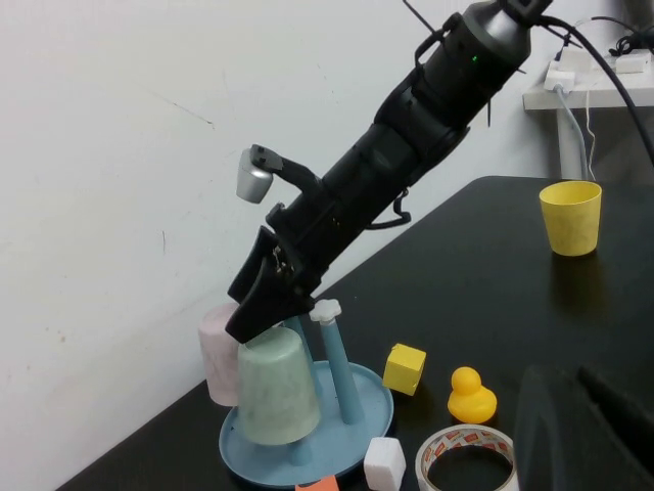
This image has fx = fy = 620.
Prompt: Let's figure out how wide the pale mint-green cup at (278, 401) is. Roughly is fine.
Response: About 66 mm.

Prompt: Not the pixel distance, the real one: how far is the pale mint-green cup at (278, 401) from the tape roll at (464, 435)? Roughly is fine.
Response: About 173 mm.

Prompt: How long is the yellow cup at (570, 204) from one end to the other? Roughly is fine.
Response: About 108 mm.

